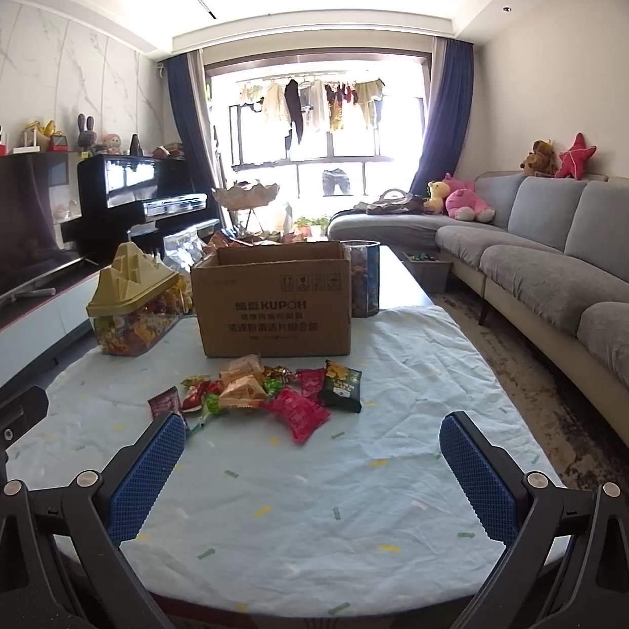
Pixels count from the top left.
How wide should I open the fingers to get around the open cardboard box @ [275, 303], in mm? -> It measures about 228 mm.
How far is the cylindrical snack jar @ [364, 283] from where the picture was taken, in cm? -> About 57.4 cm.
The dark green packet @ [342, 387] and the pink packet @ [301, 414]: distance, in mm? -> Estimated: 68 mm.
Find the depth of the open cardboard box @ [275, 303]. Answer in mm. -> Around 435 mm.
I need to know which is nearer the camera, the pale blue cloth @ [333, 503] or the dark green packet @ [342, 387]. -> The nearer one is the pale blue cloth.
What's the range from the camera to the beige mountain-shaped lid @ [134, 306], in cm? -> I'd say 46.9 cm.
